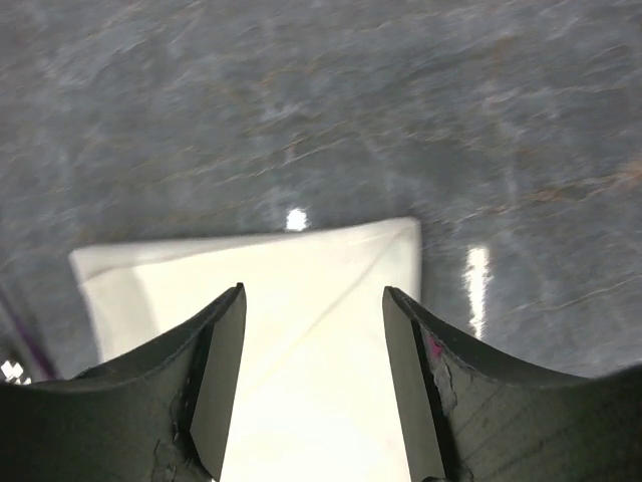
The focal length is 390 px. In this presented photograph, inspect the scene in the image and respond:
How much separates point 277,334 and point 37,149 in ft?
0.825

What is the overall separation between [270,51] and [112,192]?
163 millimetres

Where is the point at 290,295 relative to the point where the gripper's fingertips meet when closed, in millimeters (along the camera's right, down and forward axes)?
(-18, 16, 124)

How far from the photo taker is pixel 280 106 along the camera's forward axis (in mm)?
258

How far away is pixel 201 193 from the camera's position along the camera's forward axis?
0.927ft

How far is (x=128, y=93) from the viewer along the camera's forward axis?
0.289 m

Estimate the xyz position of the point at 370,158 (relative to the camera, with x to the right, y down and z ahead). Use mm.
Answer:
(32, -52, 246)

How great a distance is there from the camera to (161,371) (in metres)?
0.075

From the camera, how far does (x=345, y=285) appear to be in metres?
0.261

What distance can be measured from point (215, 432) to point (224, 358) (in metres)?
0.020

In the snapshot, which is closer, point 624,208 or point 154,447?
point 154,447

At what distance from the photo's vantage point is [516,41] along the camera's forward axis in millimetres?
215

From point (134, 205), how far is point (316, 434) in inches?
8.57

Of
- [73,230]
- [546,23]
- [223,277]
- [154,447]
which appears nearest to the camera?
[154,447]

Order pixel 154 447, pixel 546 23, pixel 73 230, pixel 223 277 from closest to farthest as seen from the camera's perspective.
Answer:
pixel 154 447 < pixel 546 23 < pixel 223 277 < pixel 73 230

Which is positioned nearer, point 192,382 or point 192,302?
point 192,382

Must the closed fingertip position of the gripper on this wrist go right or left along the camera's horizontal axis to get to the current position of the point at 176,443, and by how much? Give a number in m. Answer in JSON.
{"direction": "left", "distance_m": 0.026}

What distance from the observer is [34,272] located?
33.9cm

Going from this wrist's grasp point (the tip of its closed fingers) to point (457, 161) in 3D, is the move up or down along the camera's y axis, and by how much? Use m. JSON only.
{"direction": "up", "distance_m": 0.068}

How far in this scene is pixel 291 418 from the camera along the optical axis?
0.932 ft

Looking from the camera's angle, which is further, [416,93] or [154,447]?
[416,93]

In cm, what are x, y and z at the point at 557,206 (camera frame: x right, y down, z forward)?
(13.4, -2.0, 22.0)

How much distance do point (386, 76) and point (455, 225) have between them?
3.90 inches

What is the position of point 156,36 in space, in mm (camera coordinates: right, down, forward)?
(-115, -146, 277)

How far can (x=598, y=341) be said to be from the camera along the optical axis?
0.222m

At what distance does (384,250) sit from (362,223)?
0.022m

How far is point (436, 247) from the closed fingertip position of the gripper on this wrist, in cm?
12.0
